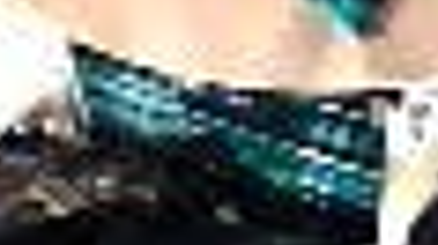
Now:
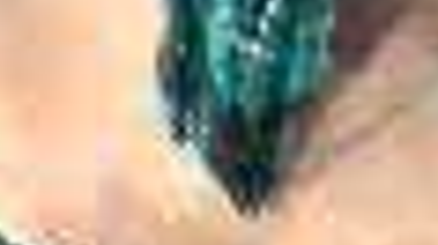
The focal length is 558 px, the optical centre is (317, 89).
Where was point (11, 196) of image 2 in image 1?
[161, 28]
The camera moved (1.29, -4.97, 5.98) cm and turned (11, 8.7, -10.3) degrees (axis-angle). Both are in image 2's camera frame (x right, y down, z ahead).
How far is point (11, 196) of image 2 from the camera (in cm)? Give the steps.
In image 1: (161, 28)
Lens distortion: too large to triangulate
Depth ~ 25.9 cm
